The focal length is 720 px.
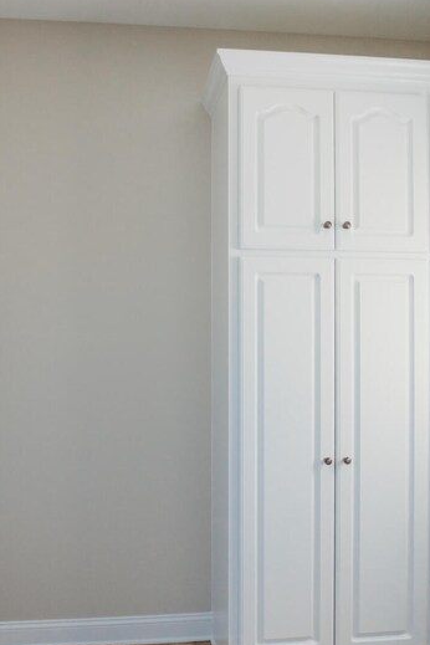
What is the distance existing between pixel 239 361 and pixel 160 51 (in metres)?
1.48

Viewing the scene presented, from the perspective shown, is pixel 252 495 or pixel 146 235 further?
pixel 146 235

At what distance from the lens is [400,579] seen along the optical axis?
9.11 ft

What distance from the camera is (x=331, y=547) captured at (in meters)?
2.74

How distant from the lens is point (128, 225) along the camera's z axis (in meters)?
3.20

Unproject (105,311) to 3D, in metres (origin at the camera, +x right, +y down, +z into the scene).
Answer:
(-0.48, -0.05, 3.17)

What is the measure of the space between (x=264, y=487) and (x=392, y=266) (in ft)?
3.26

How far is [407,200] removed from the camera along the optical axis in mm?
2832

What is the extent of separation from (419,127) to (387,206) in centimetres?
35

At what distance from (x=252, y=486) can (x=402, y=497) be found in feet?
1.97

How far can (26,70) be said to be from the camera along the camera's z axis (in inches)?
126

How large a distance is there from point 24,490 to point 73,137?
155cm

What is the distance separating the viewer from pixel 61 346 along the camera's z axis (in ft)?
10.3

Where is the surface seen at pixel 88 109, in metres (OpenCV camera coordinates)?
(-0.55, -0.92, 3.21)

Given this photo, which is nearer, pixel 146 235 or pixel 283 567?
pixel 283 567

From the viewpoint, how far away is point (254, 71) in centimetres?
277

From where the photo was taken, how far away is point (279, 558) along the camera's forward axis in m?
2.71

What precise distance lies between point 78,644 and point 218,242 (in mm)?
1849

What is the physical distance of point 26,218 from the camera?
3158 millimetres

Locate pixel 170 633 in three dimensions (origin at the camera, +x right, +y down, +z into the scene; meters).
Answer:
(-0.20, 1.39, 3.14)

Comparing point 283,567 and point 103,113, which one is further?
point 103,113
